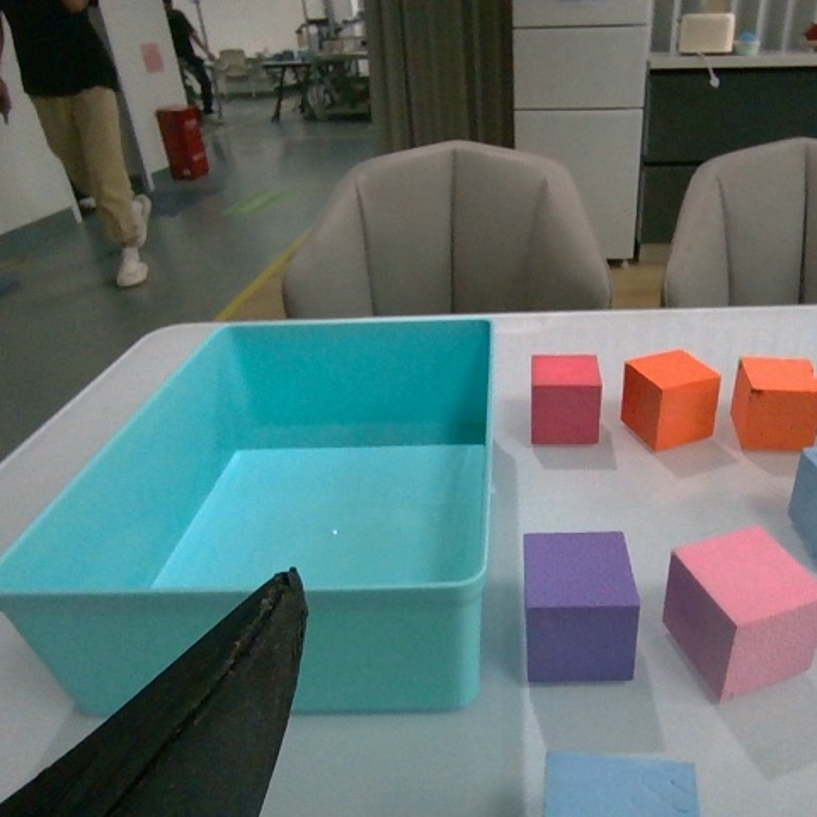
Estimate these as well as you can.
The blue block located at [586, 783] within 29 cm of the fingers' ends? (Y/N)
Y.

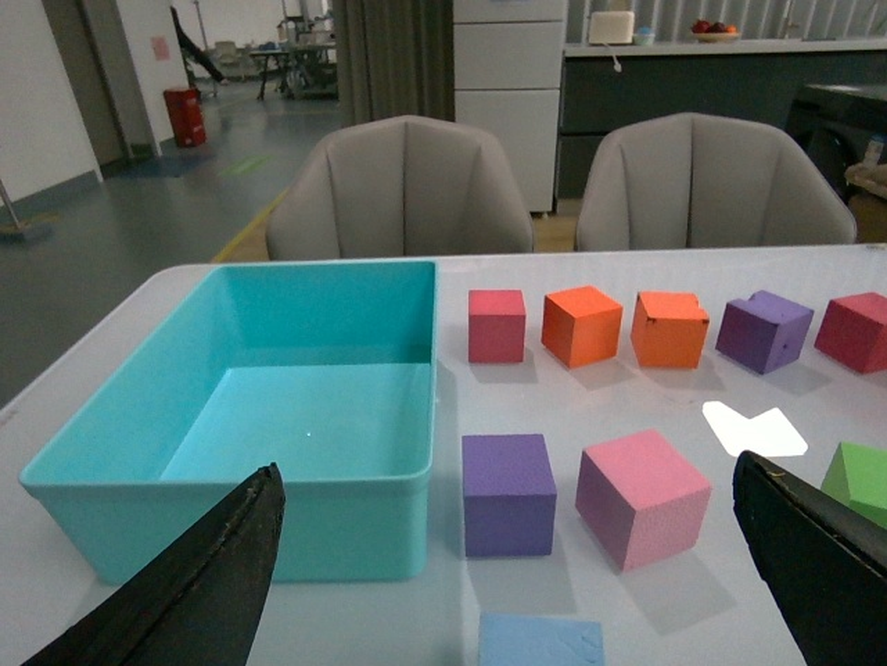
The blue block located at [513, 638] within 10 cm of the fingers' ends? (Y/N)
N.

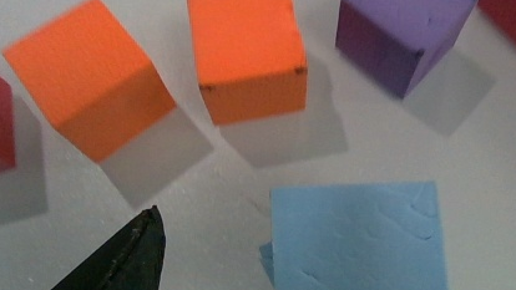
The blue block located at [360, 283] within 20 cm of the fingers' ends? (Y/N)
Y.

